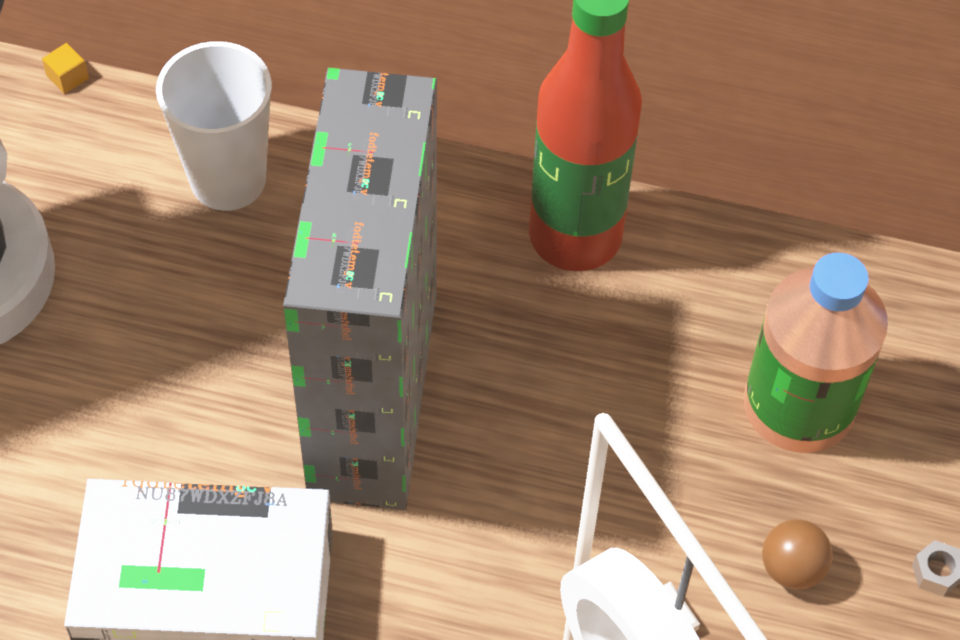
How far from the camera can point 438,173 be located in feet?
4.281

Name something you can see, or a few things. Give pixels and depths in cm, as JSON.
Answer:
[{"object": "bottle", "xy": [815, 355], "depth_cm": 111.7}]

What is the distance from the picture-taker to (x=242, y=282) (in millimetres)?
1259

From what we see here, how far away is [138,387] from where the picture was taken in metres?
1.219

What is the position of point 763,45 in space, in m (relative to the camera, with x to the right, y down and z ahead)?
(0.211, -0.204, 1.493)

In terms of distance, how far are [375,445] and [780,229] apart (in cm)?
33.1

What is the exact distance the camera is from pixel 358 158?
3.414 feet

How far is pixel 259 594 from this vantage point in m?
1.094

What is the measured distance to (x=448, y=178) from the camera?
4.275ft

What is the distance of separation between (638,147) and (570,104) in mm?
505

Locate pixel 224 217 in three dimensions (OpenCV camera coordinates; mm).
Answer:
(-163, -65, 1284)

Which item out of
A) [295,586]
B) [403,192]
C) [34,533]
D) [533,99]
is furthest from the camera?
[533,99]

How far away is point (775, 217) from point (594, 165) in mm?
175

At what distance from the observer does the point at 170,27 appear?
1.661m

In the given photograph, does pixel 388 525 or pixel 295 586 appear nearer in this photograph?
pixel 295 586

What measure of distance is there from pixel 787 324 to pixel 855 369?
4.6 centimetres

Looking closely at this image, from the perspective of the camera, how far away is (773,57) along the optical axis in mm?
1502

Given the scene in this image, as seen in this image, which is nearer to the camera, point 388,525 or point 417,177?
point 417,177
